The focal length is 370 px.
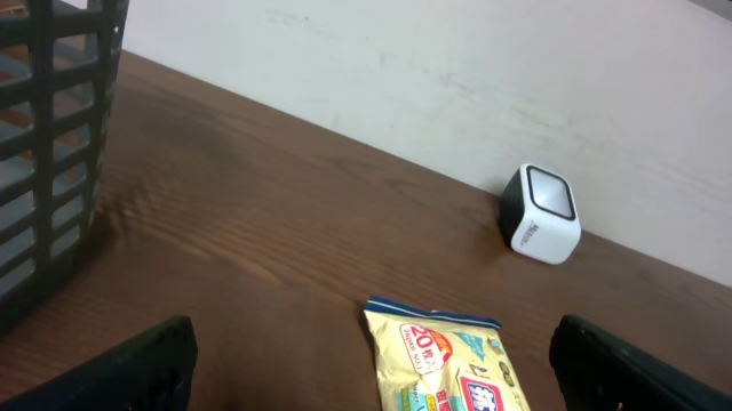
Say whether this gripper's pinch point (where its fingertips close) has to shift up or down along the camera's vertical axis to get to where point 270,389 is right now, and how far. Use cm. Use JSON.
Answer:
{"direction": "down", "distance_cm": 8.6}

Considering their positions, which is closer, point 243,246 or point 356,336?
point 356,336

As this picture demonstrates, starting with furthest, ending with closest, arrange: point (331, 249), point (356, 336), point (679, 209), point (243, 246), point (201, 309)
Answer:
point (679, 209), point (331, 249), point (243, 246), point (356, 336), point (201, 309)

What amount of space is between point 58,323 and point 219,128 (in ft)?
1.010

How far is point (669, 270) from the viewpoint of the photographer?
656mm

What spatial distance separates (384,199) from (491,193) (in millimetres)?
235

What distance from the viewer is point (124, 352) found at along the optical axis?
74 mm

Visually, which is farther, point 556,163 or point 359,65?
point 556,163

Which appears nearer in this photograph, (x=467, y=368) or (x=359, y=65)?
(x=467, y=368)

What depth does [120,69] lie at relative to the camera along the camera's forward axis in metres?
0.509

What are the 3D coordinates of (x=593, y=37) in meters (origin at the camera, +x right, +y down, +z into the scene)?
(0.312, -0.235, 0.511)

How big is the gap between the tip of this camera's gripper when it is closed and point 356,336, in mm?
217

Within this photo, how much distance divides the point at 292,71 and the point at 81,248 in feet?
1.277

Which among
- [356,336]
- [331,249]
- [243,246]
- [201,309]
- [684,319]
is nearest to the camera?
[201,309]

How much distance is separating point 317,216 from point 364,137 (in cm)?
24.0

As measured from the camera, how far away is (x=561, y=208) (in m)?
0.502

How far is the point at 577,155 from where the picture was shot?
0.595 meters

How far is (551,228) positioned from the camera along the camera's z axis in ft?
1.566

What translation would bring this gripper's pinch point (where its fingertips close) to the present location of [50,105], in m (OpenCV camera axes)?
(-0.132, -0.076, 0.059)

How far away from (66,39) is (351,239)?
0.936 feet

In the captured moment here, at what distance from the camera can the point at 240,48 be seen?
0.554 metres

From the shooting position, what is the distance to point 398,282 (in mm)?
371

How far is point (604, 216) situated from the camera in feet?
2.115

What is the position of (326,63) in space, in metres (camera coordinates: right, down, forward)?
(-0.062, -0.214, 0.555)

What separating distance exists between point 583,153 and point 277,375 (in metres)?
0.569

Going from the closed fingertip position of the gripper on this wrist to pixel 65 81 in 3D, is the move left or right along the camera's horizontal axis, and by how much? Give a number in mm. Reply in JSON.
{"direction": "left", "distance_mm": 129}

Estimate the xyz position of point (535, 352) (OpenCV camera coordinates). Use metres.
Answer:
(0.164, 0.143, 0.361)
